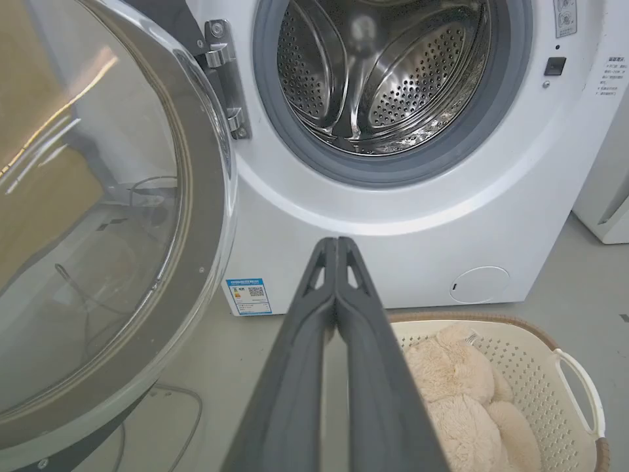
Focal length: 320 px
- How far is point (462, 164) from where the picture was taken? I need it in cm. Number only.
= 45.8
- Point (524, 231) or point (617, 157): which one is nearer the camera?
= point (524, 231)
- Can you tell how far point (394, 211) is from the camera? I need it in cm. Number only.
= 51.3
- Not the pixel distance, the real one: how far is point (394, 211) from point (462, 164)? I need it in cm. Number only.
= 12.6
